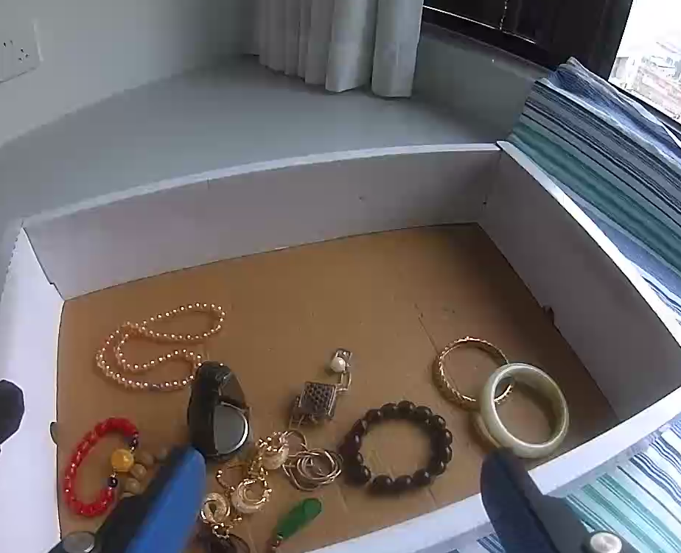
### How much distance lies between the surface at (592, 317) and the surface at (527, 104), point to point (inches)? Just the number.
15.7

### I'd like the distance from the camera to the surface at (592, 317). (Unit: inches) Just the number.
13.8

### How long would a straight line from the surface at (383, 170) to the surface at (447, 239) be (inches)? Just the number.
4.4

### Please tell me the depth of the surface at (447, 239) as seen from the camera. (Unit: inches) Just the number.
18.6

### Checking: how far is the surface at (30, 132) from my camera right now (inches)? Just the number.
26.2

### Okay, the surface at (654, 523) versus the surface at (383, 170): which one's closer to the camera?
surface at (654, 523)

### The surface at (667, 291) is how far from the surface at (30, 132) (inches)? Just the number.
40.8

